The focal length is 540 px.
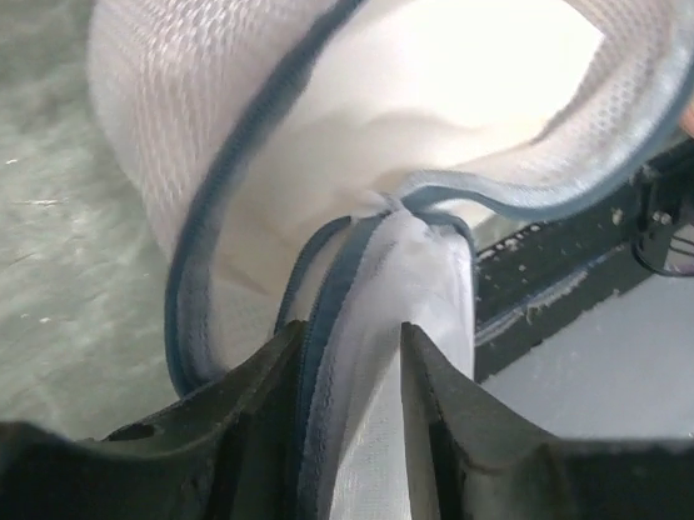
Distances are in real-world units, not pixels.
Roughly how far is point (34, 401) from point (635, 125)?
261 millimetres

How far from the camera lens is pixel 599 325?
1.525 ft

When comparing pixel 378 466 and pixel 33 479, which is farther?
pixel 378 466

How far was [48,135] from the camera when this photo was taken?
0.200 meters

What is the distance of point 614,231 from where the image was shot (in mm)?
414

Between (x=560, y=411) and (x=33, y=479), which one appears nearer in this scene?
(x=33, y=479)

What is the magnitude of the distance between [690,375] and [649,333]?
188 millimetres

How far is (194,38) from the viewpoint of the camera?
0.146 meters

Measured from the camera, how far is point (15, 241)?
0.210 m

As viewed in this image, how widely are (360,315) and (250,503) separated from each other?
6.8 centimetres

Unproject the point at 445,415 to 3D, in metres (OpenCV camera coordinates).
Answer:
(0.015, 0.023, 0.080)

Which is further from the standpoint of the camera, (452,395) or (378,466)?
(378,466)

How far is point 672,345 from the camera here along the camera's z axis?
57.3 cm

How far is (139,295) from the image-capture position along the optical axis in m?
0.244

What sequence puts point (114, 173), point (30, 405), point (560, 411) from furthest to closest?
point (560, 411), point (30, 405), point (114, 173)

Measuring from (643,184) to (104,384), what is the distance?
392 mm

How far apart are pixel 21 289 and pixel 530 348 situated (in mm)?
343

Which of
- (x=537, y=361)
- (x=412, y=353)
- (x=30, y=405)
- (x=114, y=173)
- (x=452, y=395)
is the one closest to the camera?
(x=452, y=395)

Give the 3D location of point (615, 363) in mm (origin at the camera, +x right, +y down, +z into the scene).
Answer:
(265, 102, 514)

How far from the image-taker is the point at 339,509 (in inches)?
5.07

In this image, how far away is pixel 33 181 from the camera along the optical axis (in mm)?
204

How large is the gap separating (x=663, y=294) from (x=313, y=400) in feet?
1.613

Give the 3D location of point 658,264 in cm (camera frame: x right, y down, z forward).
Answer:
(27.9, 0.4, 46.5)
